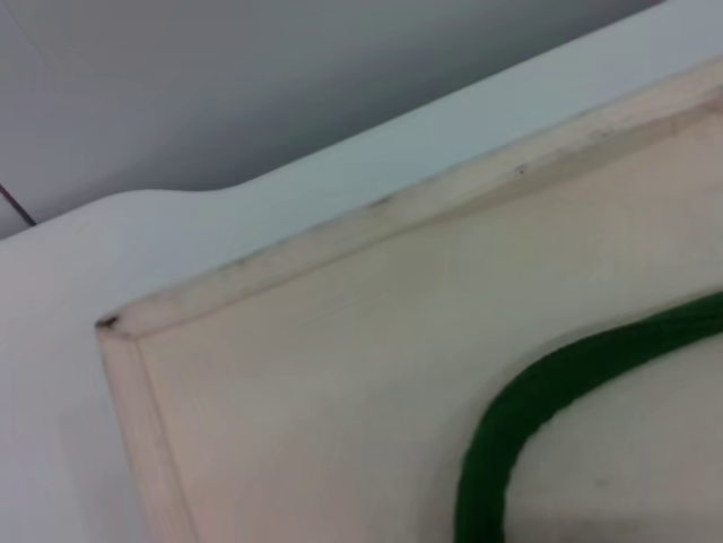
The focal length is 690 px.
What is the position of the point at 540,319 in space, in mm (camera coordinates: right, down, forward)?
(64, 15, 237)

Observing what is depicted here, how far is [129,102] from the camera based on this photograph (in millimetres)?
289

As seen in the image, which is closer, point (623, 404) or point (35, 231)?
point (623, 404)

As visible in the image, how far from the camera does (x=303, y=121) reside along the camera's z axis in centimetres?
33.5

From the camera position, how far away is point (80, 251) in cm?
29.2

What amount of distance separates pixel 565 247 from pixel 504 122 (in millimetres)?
72

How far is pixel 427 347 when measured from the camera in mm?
237

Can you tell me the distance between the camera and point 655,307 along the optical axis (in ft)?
0.77

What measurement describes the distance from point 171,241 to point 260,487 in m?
0.11

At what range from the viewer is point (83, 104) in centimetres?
28.1

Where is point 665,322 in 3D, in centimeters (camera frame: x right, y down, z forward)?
(10.2, 1.6, 22.6)

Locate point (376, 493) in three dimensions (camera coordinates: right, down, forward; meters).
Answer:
(0.007, 0.069, 0.216)

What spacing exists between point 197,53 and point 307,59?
0.05 m

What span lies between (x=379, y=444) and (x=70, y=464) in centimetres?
10.9

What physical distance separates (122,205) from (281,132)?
8.3cm

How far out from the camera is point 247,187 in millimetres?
297

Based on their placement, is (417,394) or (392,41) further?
(392,41)

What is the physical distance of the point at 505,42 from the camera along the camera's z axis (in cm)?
34.3

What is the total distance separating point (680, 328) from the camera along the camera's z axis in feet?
0.74

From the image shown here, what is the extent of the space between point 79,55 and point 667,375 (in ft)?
0.78

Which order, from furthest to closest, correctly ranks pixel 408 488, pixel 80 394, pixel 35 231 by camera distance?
pixel 35 231, pixel 80 394, pixel 408 488

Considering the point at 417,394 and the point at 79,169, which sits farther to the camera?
the point at 79,169

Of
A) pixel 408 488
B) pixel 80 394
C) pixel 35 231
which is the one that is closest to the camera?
pixel 408 488
